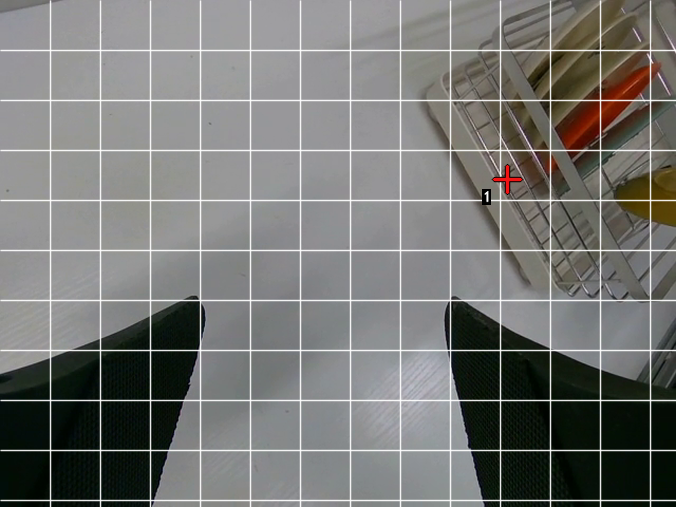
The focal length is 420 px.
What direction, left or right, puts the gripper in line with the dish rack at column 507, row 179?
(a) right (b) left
a
